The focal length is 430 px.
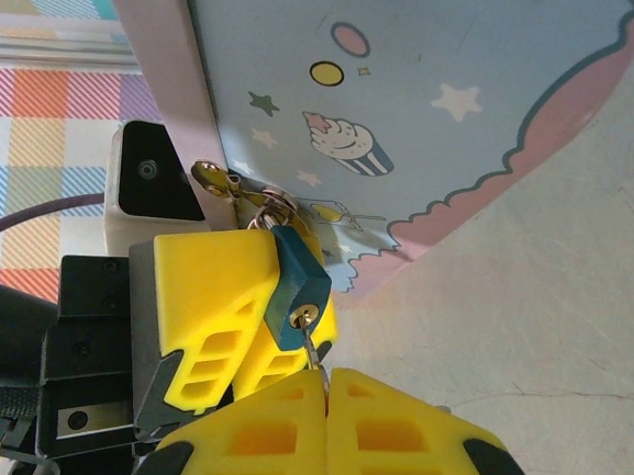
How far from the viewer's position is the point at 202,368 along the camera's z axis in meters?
0.12

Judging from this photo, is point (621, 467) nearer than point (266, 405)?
No

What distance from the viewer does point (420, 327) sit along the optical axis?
28.2 centimetres

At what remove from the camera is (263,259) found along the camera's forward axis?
4.42 inches

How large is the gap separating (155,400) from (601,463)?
13.9 centimetres

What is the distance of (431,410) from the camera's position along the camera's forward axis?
0.07m

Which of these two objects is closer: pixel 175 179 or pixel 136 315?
pixel 136 315

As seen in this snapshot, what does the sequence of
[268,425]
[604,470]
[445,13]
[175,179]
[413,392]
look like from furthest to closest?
[413,392] > [175,179] > [604,470] > [268,425] > [445,13]

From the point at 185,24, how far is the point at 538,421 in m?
0.18

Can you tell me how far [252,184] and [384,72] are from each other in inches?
2.47

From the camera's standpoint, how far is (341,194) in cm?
10.0

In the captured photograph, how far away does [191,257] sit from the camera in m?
0.12

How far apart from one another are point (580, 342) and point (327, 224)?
0.10 m

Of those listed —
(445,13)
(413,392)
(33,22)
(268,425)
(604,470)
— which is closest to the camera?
(445,13)

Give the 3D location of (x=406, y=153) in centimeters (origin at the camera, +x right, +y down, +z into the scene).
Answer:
(1.6, -1.5, 7.6)

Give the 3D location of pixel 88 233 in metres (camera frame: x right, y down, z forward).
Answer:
(-0.391, -0.008, 0.736)

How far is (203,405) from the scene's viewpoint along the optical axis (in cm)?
13.3

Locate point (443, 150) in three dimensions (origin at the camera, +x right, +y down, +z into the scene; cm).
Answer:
(2.1, -1.4, 7.1)

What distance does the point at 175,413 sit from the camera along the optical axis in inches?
5.13

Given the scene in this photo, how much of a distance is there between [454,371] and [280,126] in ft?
0.64

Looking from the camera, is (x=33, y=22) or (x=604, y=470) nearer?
(x=604, y=470)

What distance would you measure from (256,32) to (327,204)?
51mm

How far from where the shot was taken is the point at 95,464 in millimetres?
231
